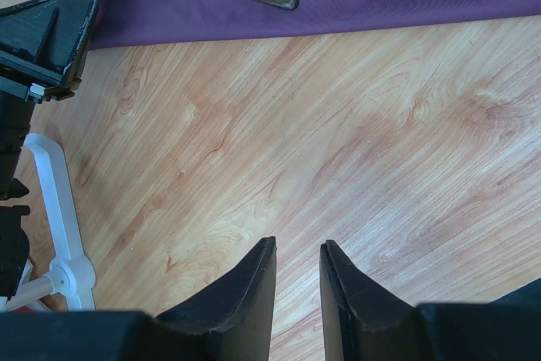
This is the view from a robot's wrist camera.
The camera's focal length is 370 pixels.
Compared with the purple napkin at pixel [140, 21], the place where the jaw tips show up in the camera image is lower.
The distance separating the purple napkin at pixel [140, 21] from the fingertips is 31.2 cm.
